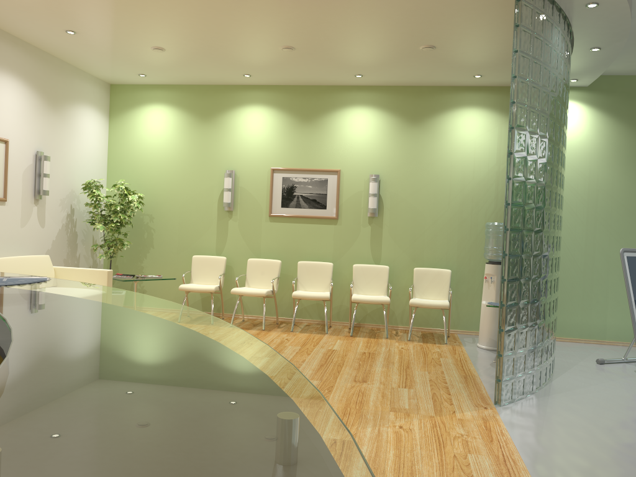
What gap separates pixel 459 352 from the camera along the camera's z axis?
6.29m

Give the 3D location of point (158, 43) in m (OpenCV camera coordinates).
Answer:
(-1.80, -2.21, 6.22)

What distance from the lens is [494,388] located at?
16.0 feet

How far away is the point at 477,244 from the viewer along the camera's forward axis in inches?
292

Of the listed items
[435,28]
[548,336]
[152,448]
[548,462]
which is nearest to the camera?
[152,448]

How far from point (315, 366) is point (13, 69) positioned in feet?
15.5

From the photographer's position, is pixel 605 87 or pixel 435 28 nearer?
pixel 435 28

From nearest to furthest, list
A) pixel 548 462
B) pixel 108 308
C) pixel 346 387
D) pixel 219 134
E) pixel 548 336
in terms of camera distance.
pixel 108 308 → pixel 548 462 → pixel 346 387 → pixel 548 336 → pixel 219 134

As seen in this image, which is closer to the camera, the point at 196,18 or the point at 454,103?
the point at 196,18

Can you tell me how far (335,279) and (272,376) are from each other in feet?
23.0

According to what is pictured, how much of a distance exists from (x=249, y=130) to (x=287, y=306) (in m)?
2.57

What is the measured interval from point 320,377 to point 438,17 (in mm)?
3487

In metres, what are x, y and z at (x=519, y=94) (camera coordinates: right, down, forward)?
(1.59, -1.14, 4.34)

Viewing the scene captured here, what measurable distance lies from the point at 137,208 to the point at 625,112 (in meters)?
6.84

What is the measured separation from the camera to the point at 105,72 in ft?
24.8

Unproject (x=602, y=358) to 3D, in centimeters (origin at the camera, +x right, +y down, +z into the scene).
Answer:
(327, 138, 635)

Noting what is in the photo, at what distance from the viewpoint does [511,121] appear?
14.2 feet

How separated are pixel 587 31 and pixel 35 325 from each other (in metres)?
5.72

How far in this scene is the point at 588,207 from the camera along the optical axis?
7.20m

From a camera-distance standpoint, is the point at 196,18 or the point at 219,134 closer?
the point at 196,18

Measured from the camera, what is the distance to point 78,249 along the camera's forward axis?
762 centimetres

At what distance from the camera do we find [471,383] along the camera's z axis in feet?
16.4

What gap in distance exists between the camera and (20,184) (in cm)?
641
